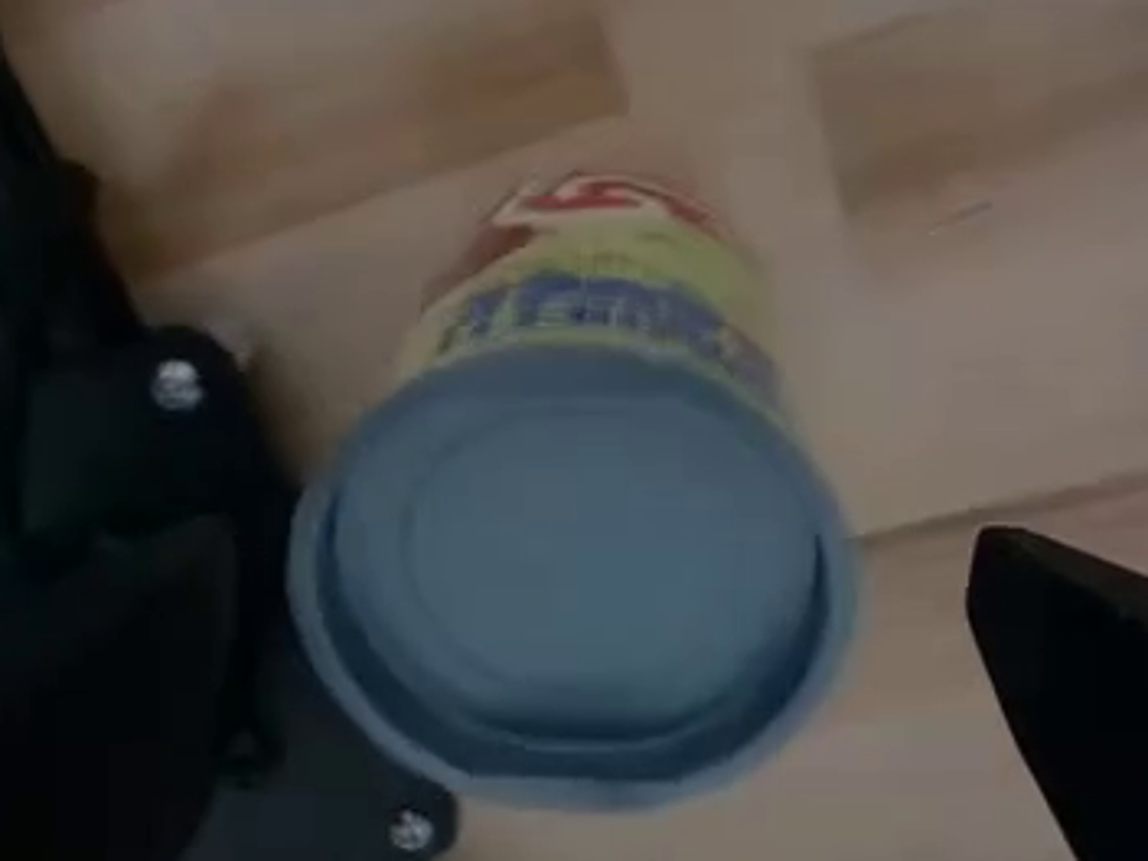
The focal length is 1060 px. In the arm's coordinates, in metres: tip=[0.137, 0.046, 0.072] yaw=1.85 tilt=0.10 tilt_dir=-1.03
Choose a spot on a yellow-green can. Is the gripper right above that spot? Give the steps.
Yellow-green can: at (575, 572)
Going straight down, the gripper lands at: (631, 519)
Gap right in the picture: about -0.007 m
Gap up in the picture: about -0.007 m
Picture right, in the arm's axes = (cos(yaw), sin(yaw)) = (cos(1.85), sin(1.85)) = (-0.276, 0.961)
Picture up, in the arm's axes = (-sin(yaw), cos(yaw)) = (-0.961, -0.276)
Move = gap right * picture right + gap up * picture up = -0.007 * (-0.276, 0.961) + (-0.007) * (-0.961, -0.276) = (0.009, -0.005) m
Target = tip + move = (0.137, 0.046) + (0.009, -0.005) = (0.146, 0.041) m
Length of the move = sqrt(0.009^2 + (-0.005)^2) = 0.010 m
Lined up (within 0.02 m)? 0.010 < 0.02, so yes
